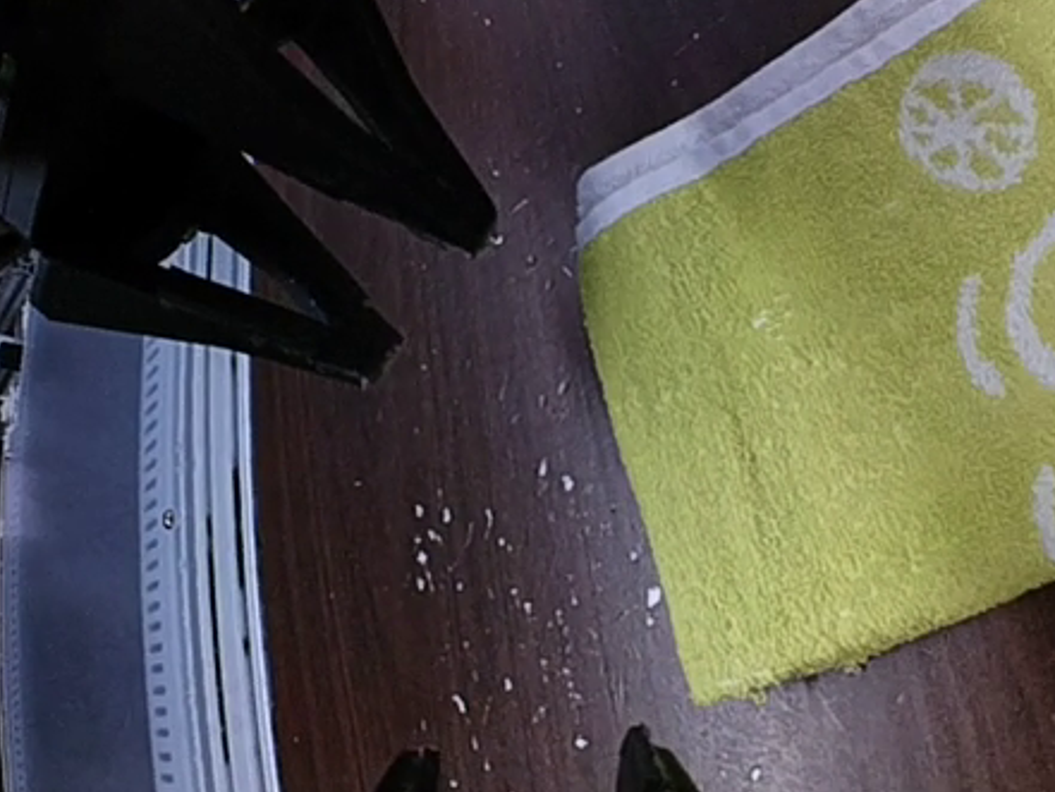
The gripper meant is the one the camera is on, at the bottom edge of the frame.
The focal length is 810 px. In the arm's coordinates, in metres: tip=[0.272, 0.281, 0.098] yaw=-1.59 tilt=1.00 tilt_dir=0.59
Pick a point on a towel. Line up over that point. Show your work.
Towel: at (929, 297)
Where the gripper would land: (807, 710)
Gap right in the image ≈ 0.041 m
Gap up in the image ≈ 0.078 m
Image right, in the arm's axes = (cos(yaw), sin(yaw)) = (cos(-1.59), sin(-1.59)) = (-0.019, -1.000)
Image up, in the arm's axes = (-sin(yaw), cos(yaw)) = (1.000, -0.019)
Move = gap right × image right + gap up × image up = 0.041 × (-0.019, -1.000) + 0.078 × (1.000, -0.019) = (0.077, -0.042) m
New position = tip + move = (0.272, 0.281) + (0.077, -0.042) = (0.349, 0.239) m
Distance to move = √(0.077² + (-0.042)²) = 0.088 m
Lined up already (within 0.02 m)? 0.088 ≥ 0.02, so no
